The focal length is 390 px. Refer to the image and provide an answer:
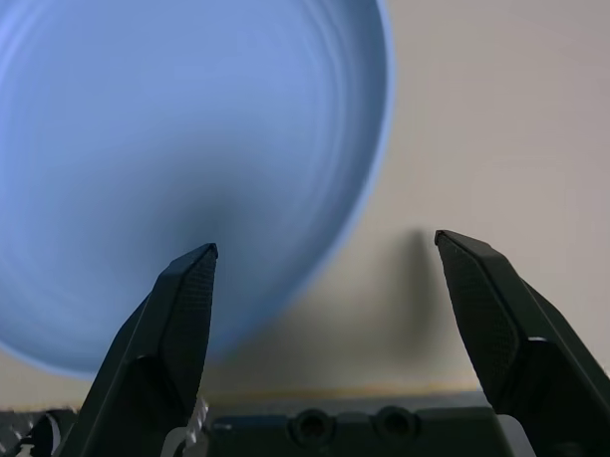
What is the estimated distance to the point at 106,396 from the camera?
0.227 ft

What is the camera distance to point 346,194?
155mm

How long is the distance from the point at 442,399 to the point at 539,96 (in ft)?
0.399

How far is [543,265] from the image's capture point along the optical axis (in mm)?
144

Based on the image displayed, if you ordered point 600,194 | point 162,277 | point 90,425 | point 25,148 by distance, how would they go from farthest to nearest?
point 25,148
point 600,194
point 162,277
point 90,425

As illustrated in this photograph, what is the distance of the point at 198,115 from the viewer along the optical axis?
171mm

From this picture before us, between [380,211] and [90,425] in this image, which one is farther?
[380,211]

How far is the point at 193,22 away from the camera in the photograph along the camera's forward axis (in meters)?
0.177

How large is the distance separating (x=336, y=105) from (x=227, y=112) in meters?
0.047

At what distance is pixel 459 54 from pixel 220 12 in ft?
0.347

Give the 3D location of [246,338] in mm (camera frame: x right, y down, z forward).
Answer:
(-23, 44, 156)

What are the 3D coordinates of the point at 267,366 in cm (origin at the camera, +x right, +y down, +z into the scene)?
(-1.5, 5.5, 15.4)

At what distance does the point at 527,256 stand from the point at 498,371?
0.074 m

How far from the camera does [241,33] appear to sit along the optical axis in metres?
0.173

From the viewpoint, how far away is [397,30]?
16.4cm

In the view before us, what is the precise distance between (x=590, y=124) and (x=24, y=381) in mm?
256

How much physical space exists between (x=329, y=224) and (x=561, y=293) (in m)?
0.088

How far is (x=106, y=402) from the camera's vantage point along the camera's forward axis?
6.8 cm

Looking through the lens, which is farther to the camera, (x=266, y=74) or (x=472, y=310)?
(x=266, y=74)

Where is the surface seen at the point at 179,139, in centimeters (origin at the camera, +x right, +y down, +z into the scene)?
(-5.5, -3.9, 17.0)

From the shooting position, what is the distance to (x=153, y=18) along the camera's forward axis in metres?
0.180

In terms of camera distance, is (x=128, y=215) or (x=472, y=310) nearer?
(x=472, y=310)

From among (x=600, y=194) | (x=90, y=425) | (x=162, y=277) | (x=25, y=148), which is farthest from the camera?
(x=25, y=148)
